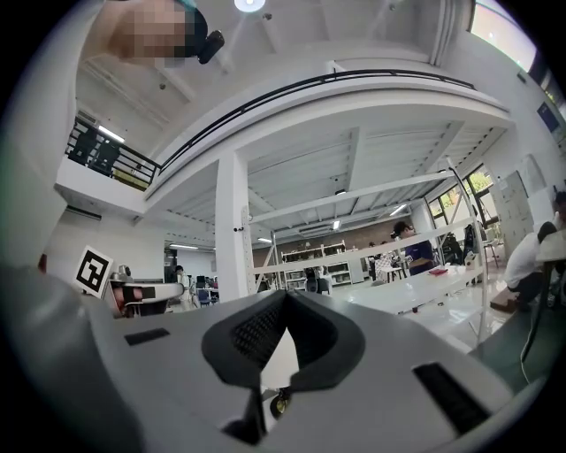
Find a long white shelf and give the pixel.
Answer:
[416, 287]

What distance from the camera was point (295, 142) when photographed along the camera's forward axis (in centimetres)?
128.8

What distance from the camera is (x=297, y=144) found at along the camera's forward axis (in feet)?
5.390

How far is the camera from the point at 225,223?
1.073 m

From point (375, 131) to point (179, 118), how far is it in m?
4.234

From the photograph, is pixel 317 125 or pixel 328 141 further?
pixel 328 141

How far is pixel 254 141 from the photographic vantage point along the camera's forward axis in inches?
47.55

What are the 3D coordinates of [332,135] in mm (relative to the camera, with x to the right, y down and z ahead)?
(620, -1190, 1537)

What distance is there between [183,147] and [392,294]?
4.033 m

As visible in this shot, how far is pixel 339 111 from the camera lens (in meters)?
0.973

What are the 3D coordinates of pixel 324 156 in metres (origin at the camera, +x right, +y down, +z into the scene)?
(0.581, -1.063, 1.889)

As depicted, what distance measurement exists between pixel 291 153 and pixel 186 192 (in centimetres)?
172.6

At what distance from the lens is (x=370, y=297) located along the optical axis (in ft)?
3.153

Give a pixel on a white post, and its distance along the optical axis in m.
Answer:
(233, 231), 1.031 m

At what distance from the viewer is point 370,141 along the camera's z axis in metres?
1.611

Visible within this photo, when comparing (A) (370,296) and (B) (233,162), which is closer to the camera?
(A) (370,296)

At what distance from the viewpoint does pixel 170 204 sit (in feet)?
6.656

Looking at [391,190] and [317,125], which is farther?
[317,125]

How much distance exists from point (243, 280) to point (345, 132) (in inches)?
81.36
